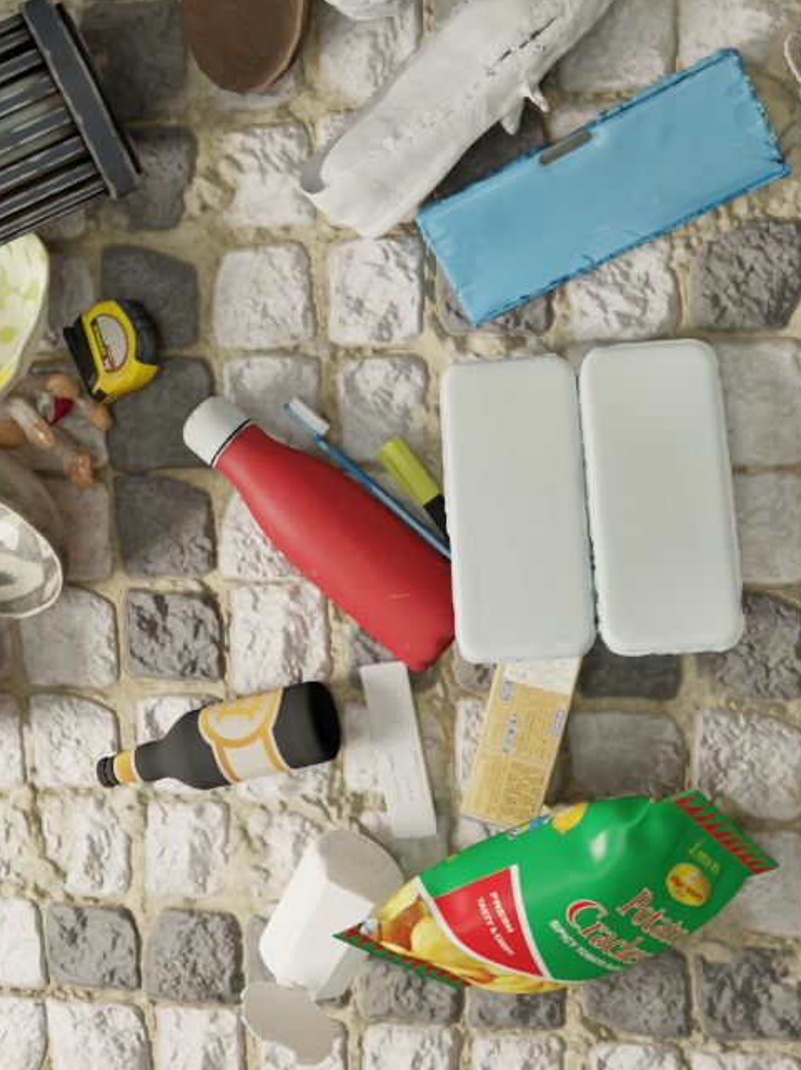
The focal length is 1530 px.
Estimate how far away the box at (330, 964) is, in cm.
106.5
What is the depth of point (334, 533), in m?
1.02
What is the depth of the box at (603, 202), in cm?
99.1
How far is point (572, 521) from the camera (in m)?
0.98
